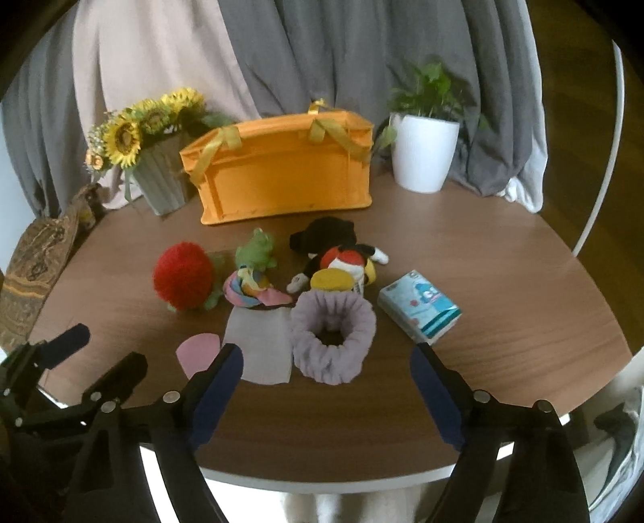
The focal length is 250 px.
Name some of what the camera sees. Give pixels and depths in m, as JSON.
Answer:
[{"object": "ribbed grey vase", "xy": [161, 183], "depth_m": 0.399}, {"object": "white pot", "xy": [422, 155], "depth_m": 0.386}]

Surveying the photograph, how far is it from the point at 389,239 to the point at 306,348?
0.720 feet

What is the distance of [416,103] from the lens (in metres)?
0.330

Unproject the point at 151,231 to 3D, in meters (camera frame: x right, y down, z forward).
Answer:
(-0.352, -0.092, 0.408)

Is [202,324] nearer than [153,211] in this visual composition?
Yes

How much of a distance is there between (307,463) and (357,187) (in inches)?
14.41

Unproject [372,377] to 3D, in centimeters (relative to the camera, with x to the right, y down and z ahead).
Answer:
(4.1, 8.8, 20.1)

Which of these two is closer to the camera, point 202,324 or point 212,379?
point 212,379

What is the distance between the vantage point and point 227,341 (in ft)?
0.752

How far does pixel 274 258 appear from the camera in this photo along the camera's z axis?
0.312 m

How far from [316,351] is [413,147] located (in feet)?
1.284

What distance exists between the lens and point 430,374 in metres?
0.086

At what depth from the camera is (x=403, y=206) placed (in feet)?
1.336

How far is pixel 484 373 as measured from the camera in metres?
0.190

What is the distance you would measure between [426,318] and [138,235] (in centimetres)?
53.8

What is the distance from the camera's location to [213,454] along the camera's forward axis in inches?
5.97

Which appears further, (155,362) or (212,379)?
(155,362)

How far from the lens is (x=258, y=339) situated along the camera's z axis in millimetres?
228
